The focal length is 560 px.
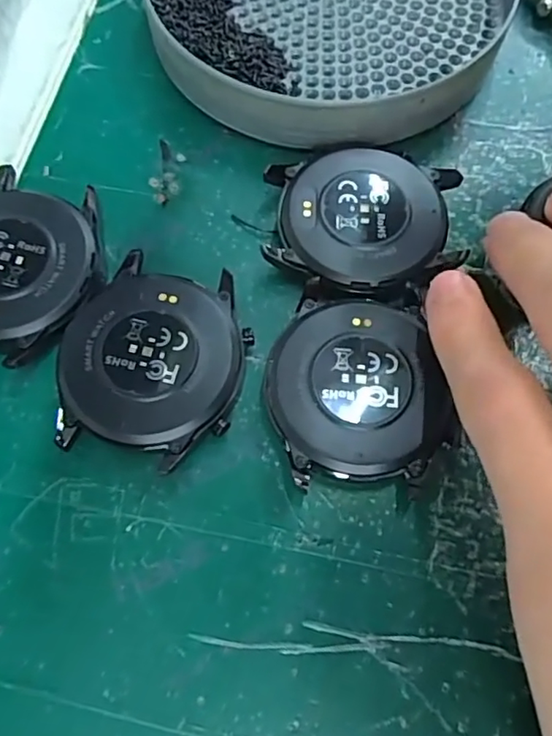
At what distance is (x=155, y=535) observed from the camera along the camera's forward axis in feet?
0.432

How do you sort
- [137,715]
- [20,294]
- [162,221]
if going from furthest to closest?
[162,221], [20,294], [137,715]

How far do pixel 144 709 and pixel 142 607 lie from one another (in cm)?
2.0

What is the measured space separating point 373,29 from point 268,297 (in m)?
0.095

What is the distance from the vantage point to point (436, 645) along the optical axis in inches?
4.85

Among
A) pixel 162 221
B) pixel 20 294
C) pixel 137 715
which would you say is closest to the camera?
pixel 137 715

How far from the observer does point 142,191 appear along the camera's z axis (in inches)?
6.53

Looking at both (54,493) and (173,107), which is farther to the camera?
(173,107)

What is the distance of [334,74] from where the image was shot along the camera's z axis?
0.560ft

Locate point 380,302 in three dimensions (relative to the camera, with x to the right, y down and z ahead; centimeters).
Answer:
(2.6, -1.7, 14.3)

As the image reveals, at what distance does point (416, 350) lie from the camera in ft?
0.451

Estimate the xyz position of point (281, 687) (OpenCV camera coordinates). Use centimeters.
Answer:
(0.1, 6.8, 12.0)

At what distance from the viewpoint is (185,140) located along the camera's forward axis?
0.173 metres

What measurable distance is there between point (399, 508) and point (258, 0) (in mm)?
162

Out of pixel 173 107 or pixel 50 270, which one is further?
pixel 173 107

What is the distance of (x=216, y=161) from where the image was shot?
0.556 ft

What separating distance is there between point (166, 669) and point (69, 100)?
0.165 metres

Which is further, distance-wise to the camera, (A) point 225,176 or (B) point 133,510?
(A) point 225,176

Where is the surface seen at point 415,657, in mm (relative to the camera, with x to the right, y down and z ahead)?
(30, 63, 122)

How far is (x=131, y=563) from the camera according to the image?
0.129 metres

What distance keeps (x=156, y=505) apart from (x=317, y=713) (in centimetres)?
5.6

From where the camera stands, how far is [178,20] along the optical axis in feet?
0.554
